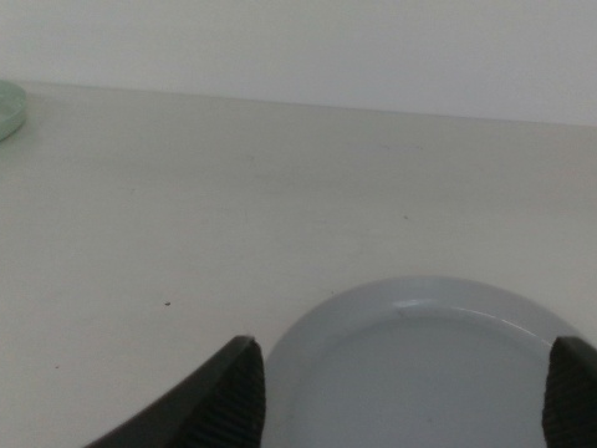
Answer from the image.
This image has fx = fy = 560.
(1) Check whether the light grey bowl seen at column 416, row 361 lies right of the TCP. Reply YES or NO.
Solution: YES
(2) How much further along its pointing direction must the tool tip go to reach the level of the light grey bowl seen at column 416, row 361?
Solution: 165 mm.
